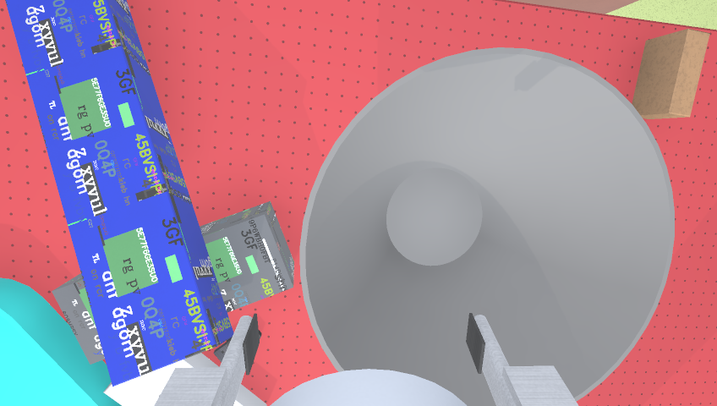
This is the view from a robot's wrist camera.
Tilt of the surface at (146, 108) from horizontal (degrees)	90
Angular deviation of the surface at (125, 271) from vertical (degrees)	71
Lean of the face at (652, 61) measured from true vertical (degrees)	0
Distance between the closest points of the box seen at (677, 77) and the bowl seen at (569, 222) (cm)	9.6
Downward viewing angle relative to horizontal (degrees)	78
